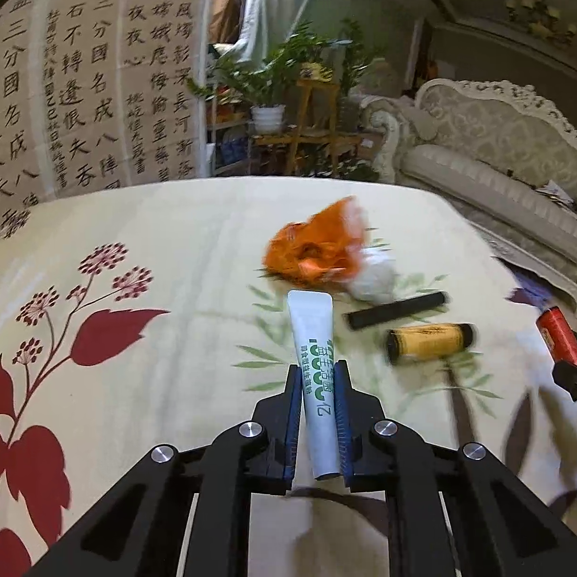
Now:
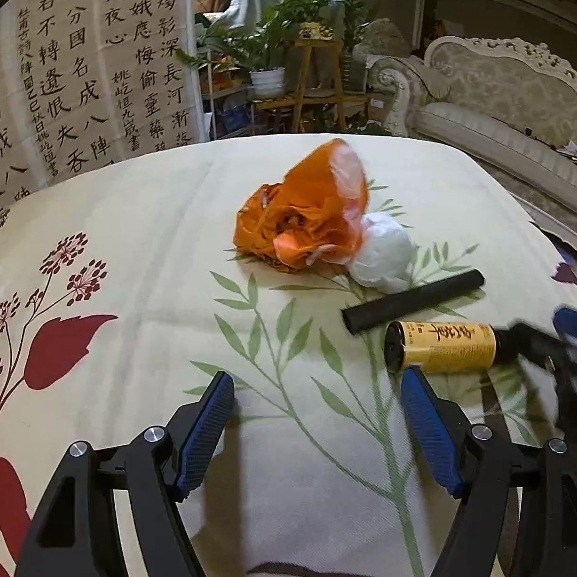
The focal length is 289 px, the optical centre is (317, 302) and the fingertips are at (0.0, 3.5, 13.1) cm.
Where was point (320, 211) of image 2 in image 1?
[334, 245]
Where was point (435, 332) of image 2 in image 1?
[422, 333]
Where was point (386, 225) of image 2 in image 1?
[380, 257]
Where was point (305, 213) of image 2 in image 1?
[322, 246]
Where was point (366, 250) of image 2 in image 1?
[366, 274]
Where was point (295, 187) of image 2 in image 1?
[316, 228]
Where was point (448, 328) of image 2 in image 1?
[429, 329]
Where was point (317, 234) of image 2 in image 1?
[332, 260]
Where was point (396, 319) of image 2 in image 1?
[383, 322]
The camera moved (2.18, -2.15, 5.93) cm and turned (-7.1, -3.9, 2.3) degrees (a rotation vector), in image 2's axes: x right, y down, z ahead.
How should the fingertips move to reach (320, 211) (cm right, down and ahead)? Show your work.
Same point in image 1: (334, 245)
Lens distortion: small
Without the rotation = (334, 245) rotated by (7.1, 3.9, -2.3) degrees = (352, 205)
Disparity in x = 352 − 320 = 32 px
Pixels from centre = 352 − 317 = 35 px
Depth = (focal length × move right − pixels from centre × move ahead) / disparity = (289 × 2.18 − 35 × 5.93) / 32 = (630.02 − 207.55) / 32 = 422.47 / 32 = 13.2 cm
Right of the camera ≈ 0.2 cm
Down from the camera ≈ -4.3 cm
From the fingertips = (right, down, depth) − fingertips = (0.2, -4.3, 13.2) − (0.0, 3.5, 13.1) = (0.2, -7.8, 0.1) cm
Would the fingertips close on that exact spot? no
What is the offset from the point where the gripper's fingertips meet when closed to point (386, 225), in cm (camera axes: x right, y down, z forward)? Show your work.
Same point in image 1: (380, 257)
Lens distortion: too large to triangulate
Estimated depth ≈ 13.8 cm
Right of the camera ≈ 3.5 cm
Down from the camera ≈ -3.8 cm
From the fingertips = (right, down, depth) − fingertips = (3.5, -3.8, 13.8) − (0.0, 3.5, 13.1) = (3.5, -7.3, 0.7) cm
Would the fingertips close on that exact spot? no
